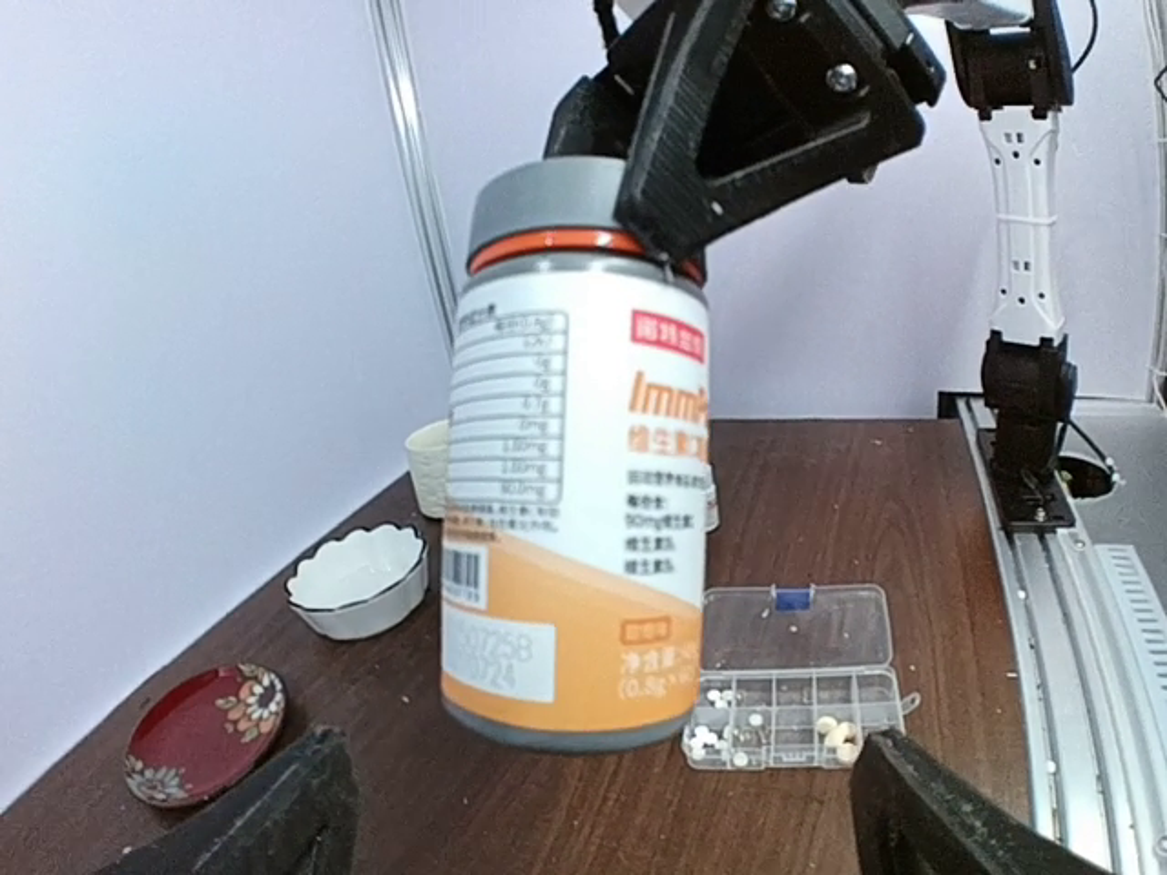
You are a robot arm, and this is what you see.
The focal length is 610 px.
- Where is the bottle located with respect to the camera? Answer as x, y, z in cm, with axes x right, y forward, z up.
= (-0.4, 9.3, -1.2)
